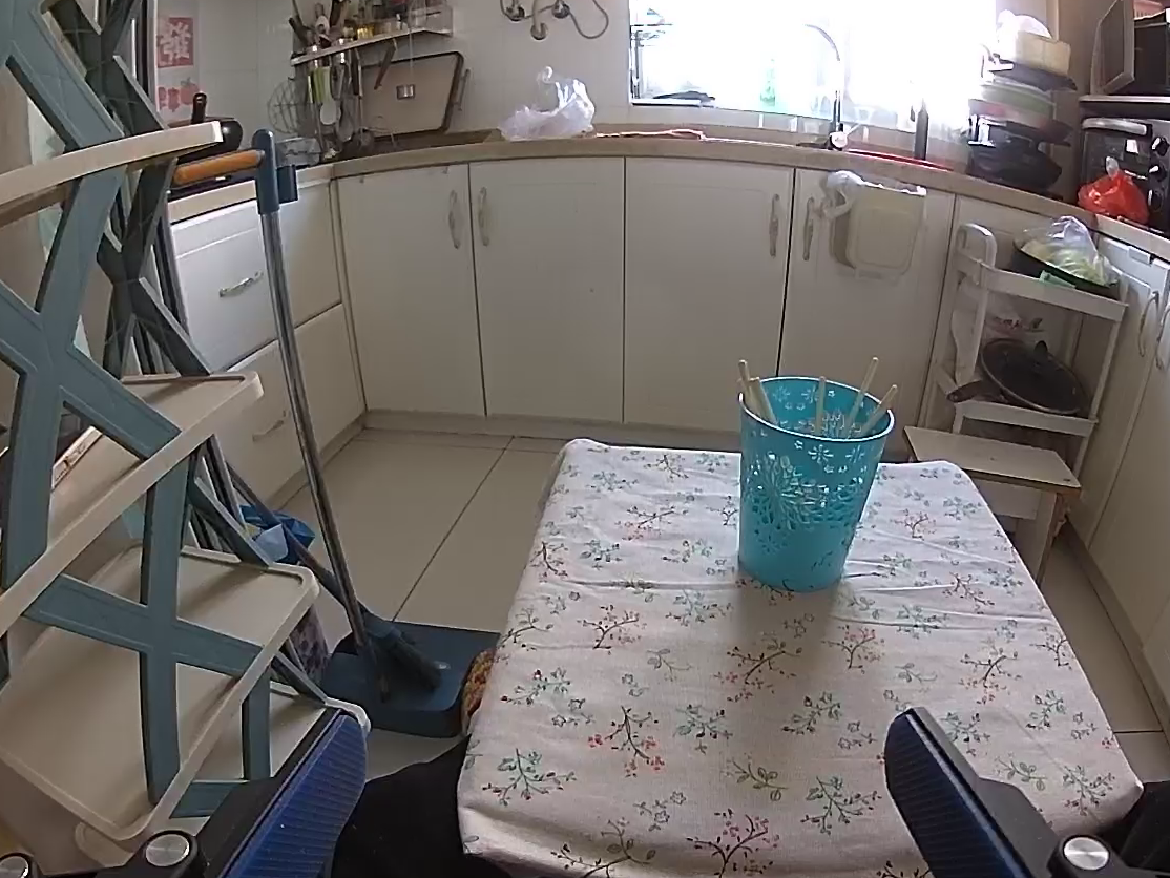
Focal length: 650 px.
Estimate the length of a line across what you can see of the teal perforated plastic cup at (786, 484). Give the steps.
Physical size: about 11.2 cm
Edge pixels: (741, 484), (871, 485)
Apparent size = sqrt((871 - 741)^2 + (485 - 484)^2) = 130 px
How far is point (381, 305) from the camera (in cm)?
154.8
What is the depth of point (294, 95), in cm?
152.1
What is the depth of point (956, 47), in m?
1.340
